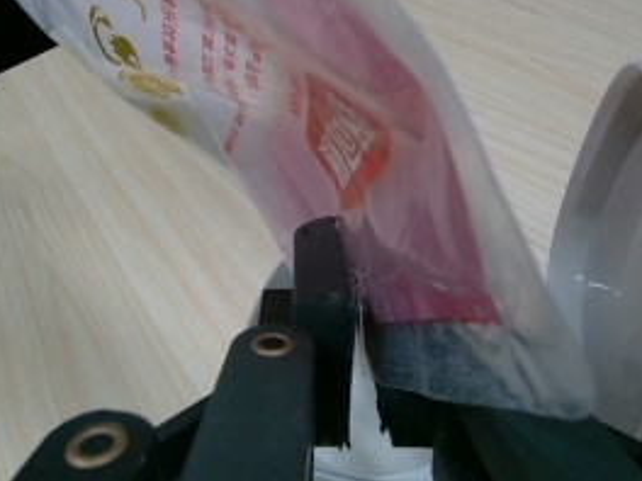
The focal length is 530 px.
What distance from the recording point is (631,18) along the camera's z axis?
406 millimetres

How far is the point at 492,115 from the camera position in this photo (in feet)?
1.174

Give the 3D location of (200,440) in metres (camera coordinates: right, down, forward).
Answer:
(-0.013, 0.021, 0.056)

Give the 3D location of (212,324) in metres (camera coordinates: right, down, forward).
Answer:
(-0.059, 0.045, 0.286)

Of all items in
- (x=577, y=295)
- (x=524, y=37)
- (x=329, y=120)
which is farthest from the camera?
(x=524, y=37)

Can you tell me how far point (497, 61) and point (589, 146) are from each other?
30.5 centimetres

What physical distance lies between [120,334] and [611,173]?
0.254m

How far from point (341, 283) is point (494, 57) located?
37.3 centimetres

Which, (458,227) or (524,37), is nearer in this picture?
(458,227)

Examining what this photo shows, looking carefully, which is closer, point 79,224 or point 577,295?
point 577,295

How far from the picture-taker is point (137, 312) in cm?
29.9

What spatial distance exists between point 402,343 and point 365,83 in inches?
1.54

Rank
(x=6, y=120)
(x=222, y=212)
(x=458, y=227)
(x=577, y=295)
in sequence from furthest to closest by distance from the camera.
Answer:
(x=6, y=120), (x=222, y=212), (x=577, y=295), (x=458, y=227)

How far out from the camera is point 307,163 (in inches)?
4.08

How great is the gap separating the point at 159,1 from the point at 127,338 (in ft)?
0.712

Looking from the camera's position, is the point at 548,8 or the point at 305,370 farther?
the point at 548,8

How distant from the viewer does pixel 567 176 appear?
12.36 inches

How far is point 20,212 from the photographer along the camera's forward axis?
0.374 metres

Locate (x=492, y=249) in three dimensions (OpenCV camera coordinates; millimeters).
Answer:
(21, 1, 64)

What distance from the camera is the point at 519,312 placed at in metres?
0.064

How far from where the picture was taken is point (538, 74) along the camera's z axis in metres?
0.379

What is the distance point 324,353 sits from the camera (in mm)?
80

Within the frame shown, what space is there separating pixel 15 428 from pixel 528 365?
281mm
